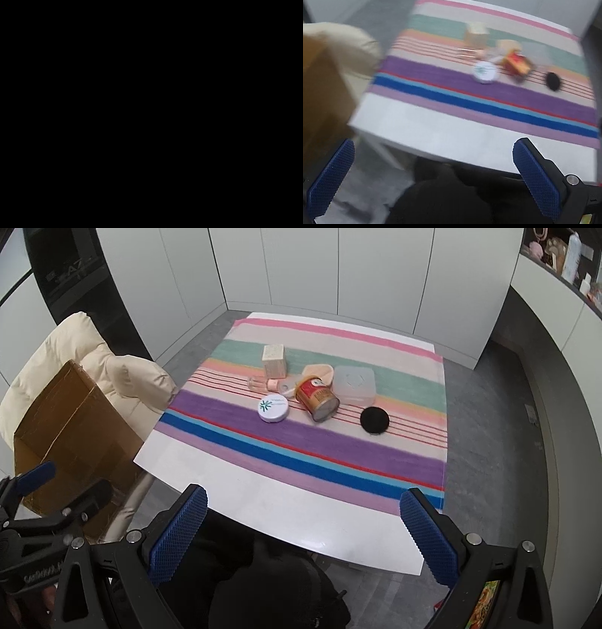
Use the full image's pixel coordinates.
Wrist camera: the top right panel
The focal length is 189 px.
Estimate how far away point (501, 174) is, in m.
0.309
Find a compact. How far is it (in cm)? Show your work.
Location: (484, 72)
Opposite edges: (473, 69), (499, 75)
Span in the image = sqrt((499 - 473)^2 + (75 - 69)^2) = 27 px
Actual span: about 6.1 cm
Depth = focal length * actual span / span in the image = 189 * 6.1 / 27 = 42.7 cm
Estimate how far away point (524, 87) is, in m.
0.399
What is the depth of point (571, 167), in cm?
28.4
